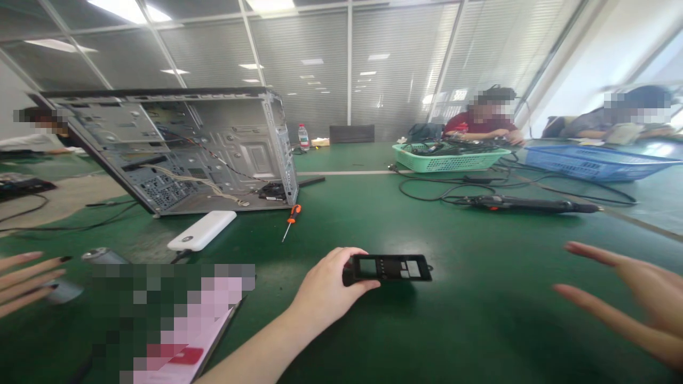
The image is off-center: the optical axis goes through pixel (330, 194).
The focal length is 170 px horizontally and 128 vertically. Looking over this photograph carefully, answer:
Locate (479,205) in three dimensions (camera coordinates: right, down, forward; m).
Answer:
(0.393, 0.040, 0.447)

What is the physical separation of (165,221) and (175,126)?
13.89 inches

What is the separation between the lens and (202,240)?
1.180ft

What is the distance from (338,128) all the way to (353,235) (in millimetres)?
1729

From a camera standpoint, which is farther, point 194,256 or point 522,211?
point 522,211

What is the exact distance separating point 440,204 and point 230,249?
55.0 cm

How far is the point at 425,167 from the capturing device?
2.272 feet

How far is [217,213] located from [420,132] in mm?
1349

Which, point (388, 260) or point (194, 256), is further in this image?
point (194, 256)

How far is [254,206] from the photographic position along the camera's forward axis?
1.675 ft

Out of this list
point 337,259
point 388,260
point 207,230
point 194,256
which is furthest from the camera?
point 207,230

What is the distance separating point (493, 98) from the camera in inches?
52.61

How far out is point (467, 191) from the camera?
21.46 inches

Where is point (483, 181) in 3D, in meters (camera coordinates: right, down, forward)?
(0.544, -0.062, 0.604)

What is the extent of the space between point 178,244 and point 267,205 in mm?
226

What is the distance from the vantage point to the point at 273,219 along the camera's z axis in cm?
44.9

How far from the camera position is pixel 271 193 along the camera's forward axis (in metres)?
0.511

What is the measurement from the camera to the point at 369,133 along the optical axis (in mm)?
1766

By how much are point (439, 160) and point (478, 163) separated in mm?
191

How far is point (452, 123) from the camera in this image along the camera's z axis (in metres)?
1.479

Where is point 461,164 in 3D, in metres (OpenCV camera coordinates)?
(0.532, -0.163, 0.692)

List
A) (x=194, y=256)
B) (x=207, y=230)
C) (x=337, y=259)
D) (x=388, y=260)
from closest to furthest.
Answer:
(x=337, y=259) < (x=388, y=260) < (x=194, y=256) < (x=207, y=230)
